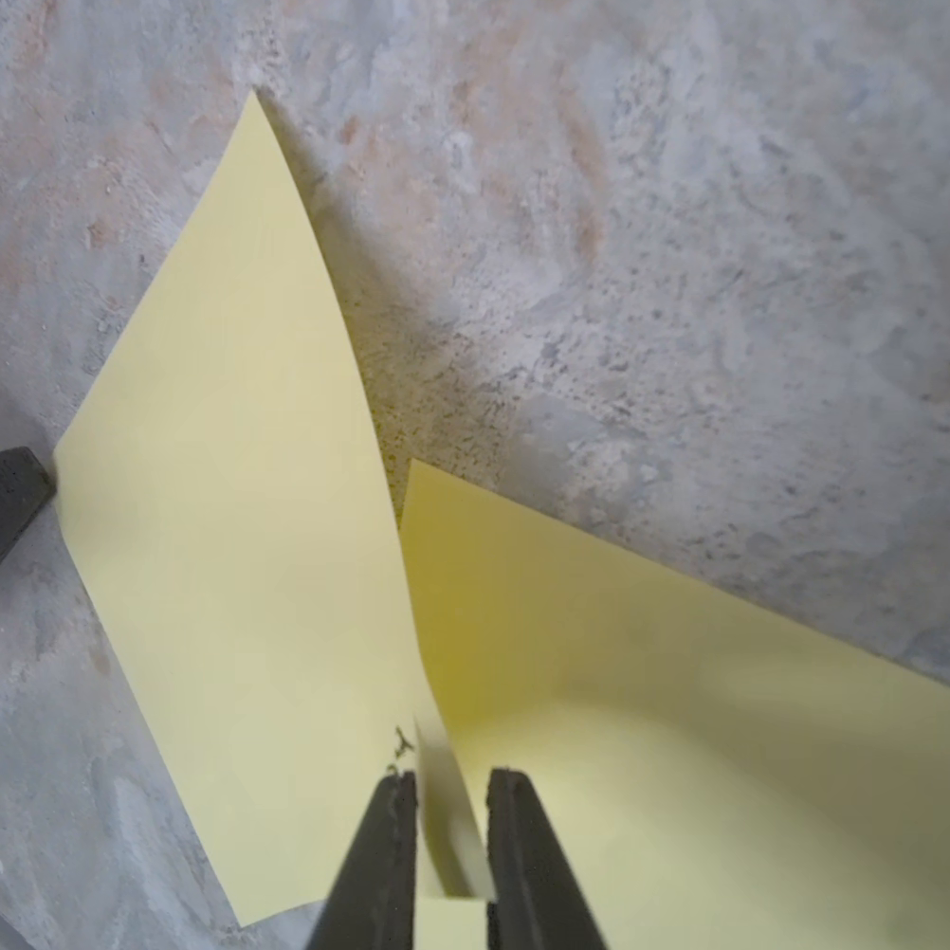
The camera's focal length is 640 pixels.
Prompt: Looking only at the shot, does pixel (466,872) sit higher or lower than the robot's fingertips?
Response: lower

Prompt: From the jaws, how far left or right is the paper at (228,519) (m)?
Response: 0.057 to the left

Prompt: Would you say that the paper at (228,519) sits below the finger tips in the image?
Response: no

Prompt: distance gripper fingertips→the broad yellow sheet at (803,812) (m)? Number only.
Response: 0.055

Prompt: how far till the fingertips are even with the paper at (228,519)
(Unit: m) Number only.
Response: 0.072

